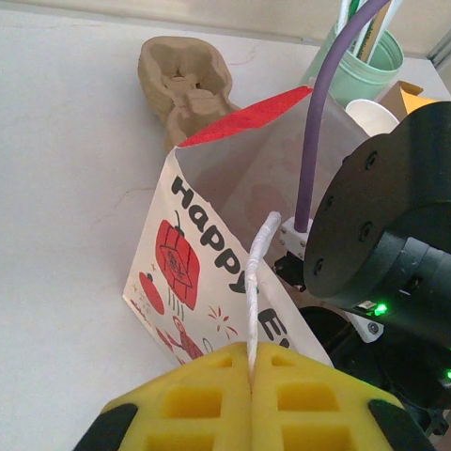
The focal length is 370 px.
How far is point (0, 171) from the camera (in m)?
0.40
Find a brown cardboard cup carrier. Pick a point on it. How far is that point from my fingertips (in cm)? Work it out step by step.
Where the fingertips would meet: pixel (252, 362), depth ~ 9.4 cm
Brown cardboard cup carrier: pixel (185, 76), depth ~ 49.7 cm
Ahead = object depth - fingertip depth = 49.7 - 9.4 = 40.3 cm
Right of the fingertips ~ -8.4 cm
Down from the fingertips ~ -23.5 cm
Distance = sqrt(ahead**2 + right**2 + down**2) = sqrt(40.3**2 + (-8.4)**2 + (-23.5)**2) = 47.4 cm
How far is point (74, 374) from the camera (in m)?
0.34
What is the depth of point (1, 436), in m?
0.30
